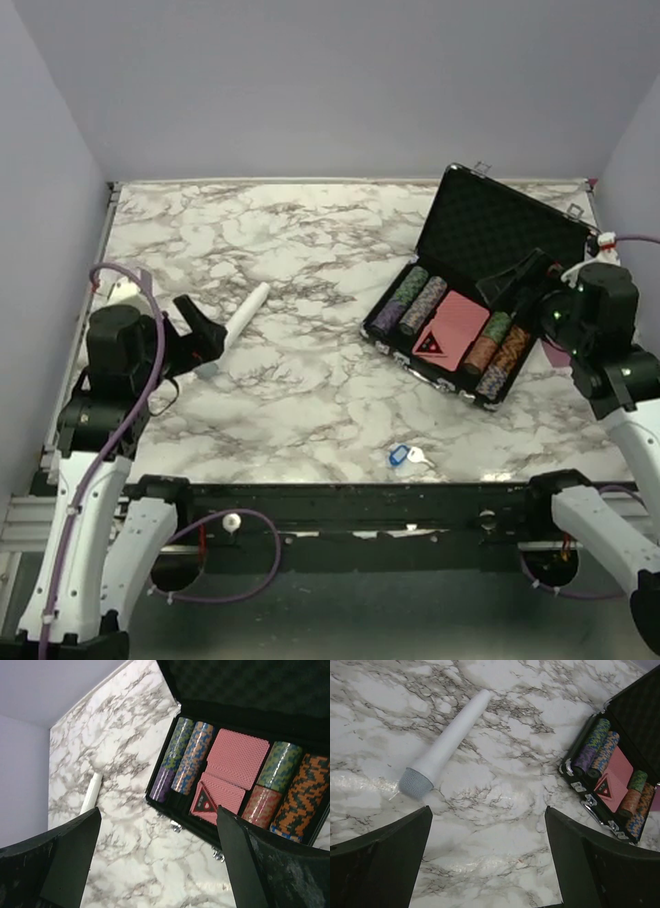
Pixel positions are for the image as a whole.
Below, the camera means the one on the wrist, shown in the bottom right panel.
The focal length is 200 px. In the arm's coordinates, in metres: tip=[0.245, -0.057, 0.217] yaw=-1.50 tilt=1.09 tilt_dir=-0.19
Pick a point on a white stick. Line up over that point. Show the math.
White stick: pixel (446, 745)
Where the gripper would land: (435, 815)
Error right in the image: about 0.004 m
Error up in the image: about 0.110 m
Image right, in the arm's axes = (cos(yaw), sin(yaw)) = (cos(-1.50), sin(-1.50)) = (0.071, -0.997)
Image up, in the arm's axes = (-sin(yaw), cos(yaw)) = (0.997, 0.071)
Move = error right * image right + error up * image up = 0.004 * (0.071, -0.997) + 0.110 * (0.997, 0.071) = (0.110, 0.004) m
Goal = tip + move = (0.245, -0.057) + (0.110, 0.004) = (0.355, -0.053) m
Distance to move = sqrt(0.110^2 + 0.004^2) = 0.110 m
Already lined up (within 0.02 m)? 0.110 >= 0.02, so no
